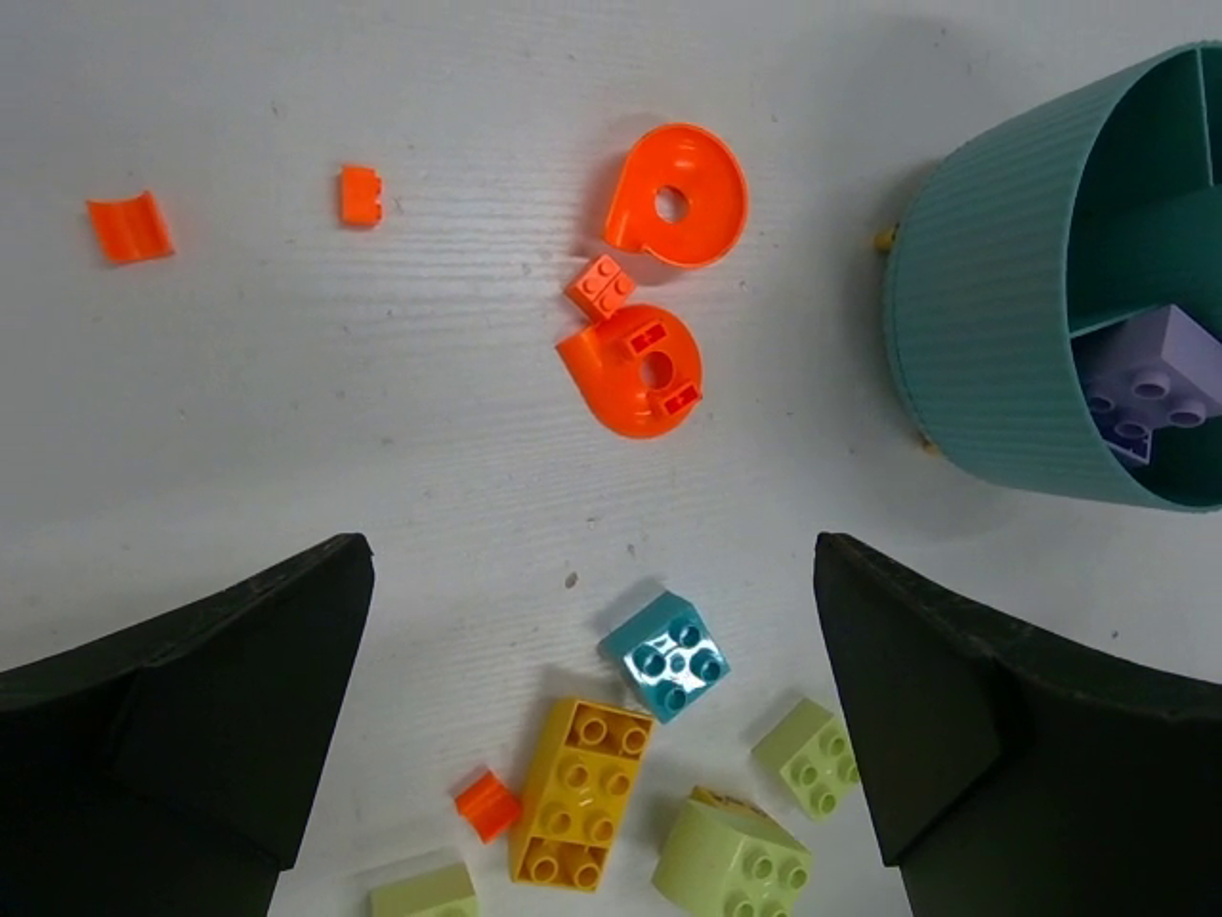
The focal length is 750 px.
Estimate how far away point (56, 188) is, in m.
0.200
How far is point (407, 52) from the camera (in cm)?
23.1
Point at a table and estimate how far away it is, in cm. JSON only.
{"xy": [285, 421], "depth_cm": 22.5}
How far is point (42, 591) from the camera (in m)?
0.205
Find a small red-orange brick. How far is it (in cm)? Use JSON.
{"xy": [600, 287], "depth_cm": 24.8}
